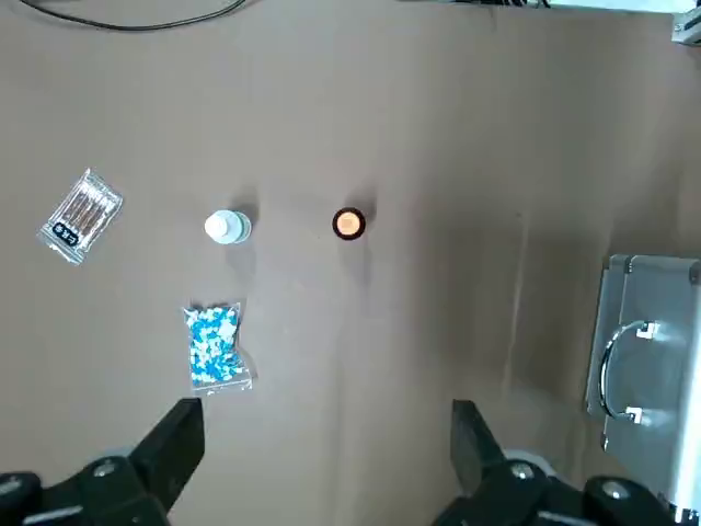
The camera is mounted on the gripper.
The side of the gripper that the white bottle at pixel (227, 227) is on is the left.
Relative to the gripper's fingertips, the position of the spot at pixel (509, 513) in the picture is lower.
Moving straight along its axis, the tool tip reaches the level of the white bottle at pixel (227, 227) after 402 mm.
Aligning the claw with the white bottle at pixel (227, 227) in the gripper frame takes 161 mm left and 54 mm up.
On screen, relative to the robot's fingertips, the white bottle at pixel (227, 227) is higher.
